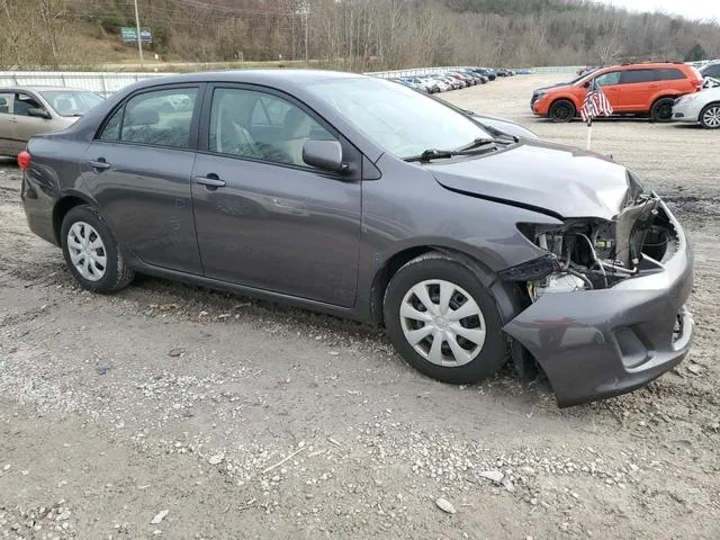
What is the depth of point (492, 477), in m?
2.629
